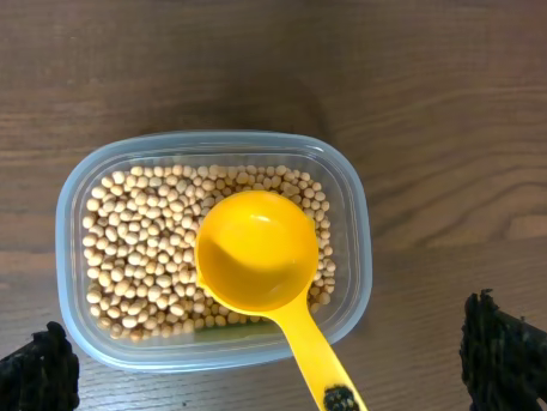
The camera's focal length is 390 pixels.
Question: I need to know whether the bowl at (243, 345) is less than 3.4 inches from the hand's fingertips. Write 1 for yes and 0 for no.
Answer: 0

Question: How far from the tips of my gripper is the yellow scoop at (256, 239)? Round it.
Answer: I'd put it at 5 inches.

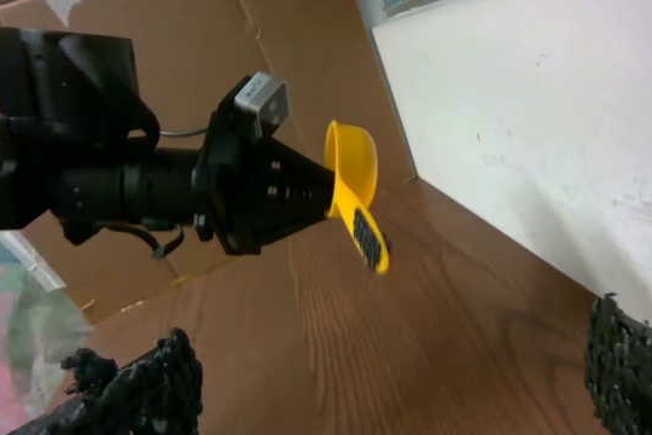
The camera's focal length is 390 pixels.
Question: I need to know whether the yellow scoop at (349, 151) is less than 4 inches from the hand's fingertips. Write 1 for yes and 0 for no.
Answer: 0

